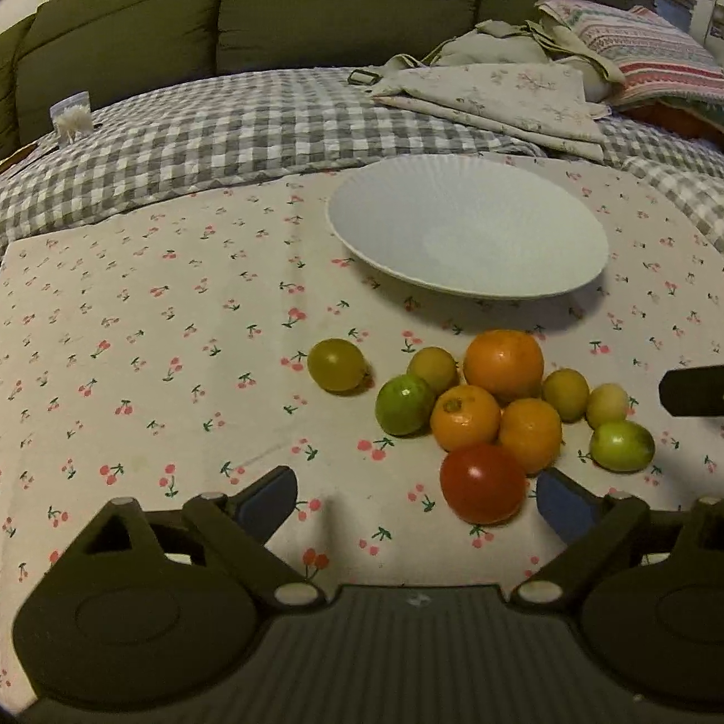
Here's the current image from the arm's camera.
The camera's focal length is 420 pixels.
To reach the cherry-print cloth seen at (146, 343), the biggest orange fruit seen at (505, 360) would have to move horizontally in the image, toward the left.
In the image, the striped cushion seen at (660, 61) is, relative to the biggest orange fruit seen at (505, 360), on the right.
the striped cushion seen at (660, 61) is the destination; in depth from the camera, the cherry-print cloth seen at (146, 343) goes farther
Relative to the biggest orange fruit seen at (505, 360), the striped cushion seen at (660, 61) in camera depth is farther.
